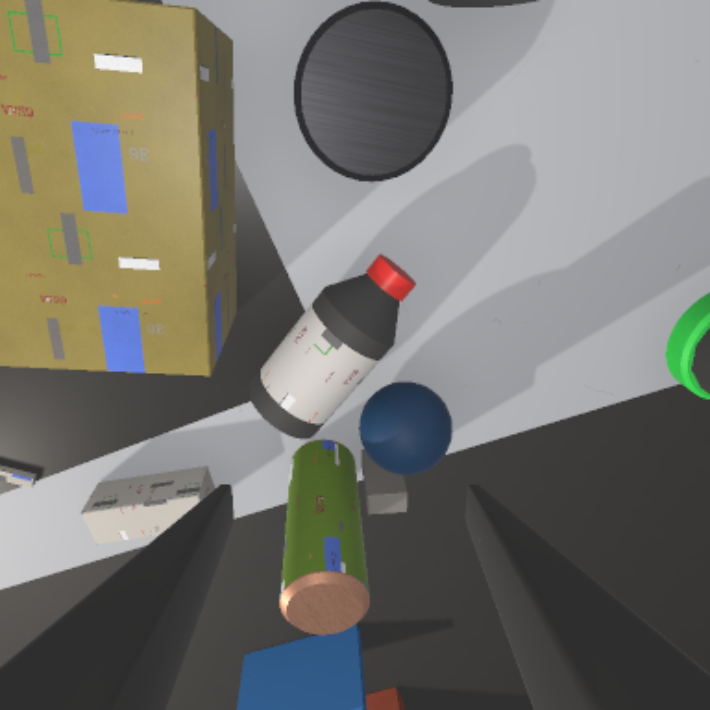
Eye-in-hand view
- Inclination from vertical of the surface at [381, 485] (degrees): 1
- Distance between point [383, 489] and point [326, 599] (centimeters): 9.6
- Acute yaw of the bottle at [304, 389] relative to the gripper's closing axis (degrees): 52
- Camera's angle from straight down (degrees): 27
